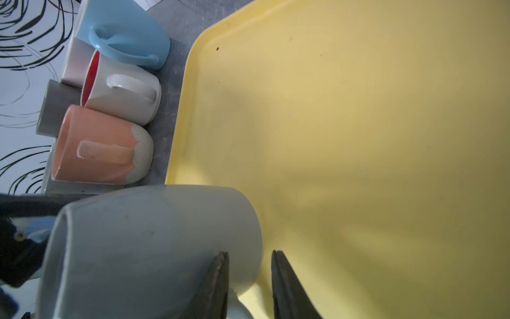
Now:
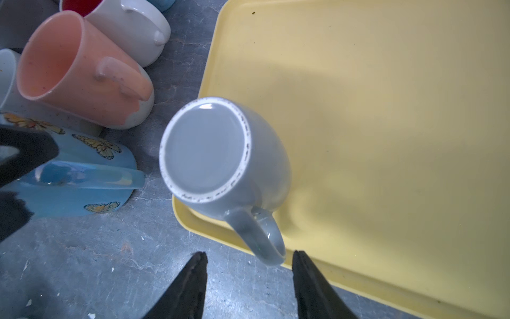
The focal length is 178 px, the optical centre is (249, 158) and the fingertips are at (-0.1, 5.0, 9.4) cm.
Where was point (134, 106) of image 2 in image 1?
[129, 167]
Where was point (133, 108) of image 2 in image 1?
[128, 168]
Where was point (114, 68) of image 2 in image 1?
[85, 150]
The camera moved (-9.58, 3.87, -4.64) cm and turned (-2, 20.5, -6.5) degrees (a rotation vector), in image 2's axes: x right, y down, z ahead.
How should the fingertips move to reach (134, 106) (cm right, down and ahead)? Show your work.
Same point in image 1: (129, 167)
Lens distortion: small
With the camera's turn undone = (129, 167) rotated by (2, -20.5, 6.5) degrees = (0, 139)
Parallax in x = 0 - 134 = -134 px
Pixels from centre = 0 - 249 = -249 px
Depth = (focal length * move right - pixels from centre * move ahead) / parallax = (178 * (-9.58) - (-249) * (-4.64)) / (-134) = (-1705.24 - 1155.36) / (-134) = -2860.6 / (-134) = 21.3 cm
Right of the camera: about -13.7 cm
Down from the camera: about -5.8 cm
From the fingertips = (right, down, depth) - fingertips = (-13.7, -5.8, 21.3) - (-0.1, 5.0, 9.4) = (-13.6, -10.8, 11.9) cm
Would the fingertips close on that exact spot? no
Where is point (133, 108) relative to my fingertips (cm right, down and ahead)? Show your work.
Same point in image 1: (128, 168)
Lens distortion: small
With the camera's turn undone = (128, 168) rotated by (2, -20.5, 6.5) degrees = (-3, 140)
Parallax in x = -3 - 133 = -136 px
Pixels from centre = -3 - 249 = -252 px
Depth = (focal length * move right - pixels from centre * move ahead) / parallax = (178 * (-9.58) - (-252) * (-4.64)) / (-136) = (-1705.24 - 1169.28) / (-136) = -2874.52 / (-136) = 21.1 cm
Right of the camera: about -13.7 cm
Down from the camera: about -5.7 cm
From the fingertips = (right, down, depth) - fingertips = (-13.7, -5.7, 21.1) - (-0.1, 5.0, 9.4) = (-13.6, -10.7, 11.7) cm
Would the fingertips close on that exact spot? no
